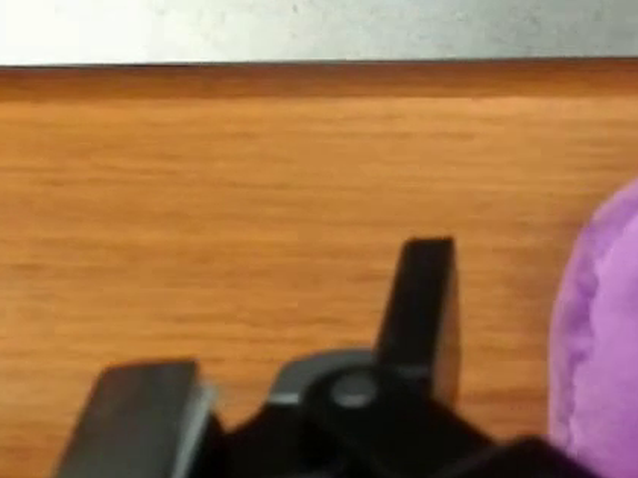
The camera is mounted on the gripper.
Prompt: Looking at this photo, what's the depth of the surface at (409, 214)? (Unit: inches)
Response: It's about 9.3 inches away.

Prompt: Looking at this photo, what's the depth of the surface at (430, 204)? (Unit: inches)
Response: It's about 9.2 inches away.

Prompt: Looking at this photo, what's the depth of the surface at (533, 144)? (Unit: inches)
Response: It's about 8.8 inches away.

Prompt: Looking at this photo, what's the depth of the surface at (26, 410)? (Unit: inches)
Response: It's about 10.8 inches away.

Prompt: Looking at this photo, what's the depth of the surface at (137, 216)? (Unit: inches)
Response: It's about 10.2 inches away.

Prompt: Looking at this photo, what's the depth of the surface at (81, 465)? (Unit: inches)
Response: It's about 4.4 inches away.

